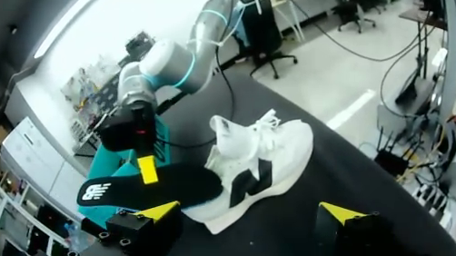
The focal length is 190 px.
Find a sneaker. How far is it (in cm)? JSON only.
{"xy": [259, 161], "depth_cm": 32.4}
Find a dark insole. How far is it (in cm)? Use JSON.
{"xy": [192, 185], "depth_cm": 26.0}
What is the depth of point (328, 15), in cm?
336.1
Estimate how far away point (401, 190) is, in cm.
23.2
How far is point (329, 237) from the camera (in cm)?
8.1
